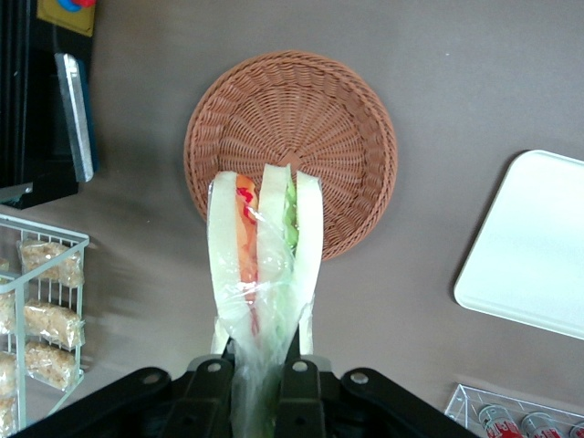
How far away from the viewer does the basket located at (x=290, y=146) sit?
0.514 m.
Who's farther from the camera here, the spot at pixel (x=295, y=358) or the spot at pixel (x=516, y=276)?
The spot at pixel (x=516, y=276).
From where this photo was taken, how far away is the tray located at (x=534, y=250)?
0.544 m.
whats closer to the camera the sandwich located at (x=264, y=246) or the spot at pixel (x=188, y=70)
The sandwich located at (x=264, y=246).
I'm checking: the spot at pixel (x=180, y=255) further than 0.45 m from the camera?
Yes.
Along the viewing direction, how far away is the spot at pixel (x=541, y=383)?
0.619 m.
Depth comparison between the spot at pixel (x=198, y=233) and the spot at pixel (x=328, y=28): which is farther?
The spot at pixel (x=198, y=233).
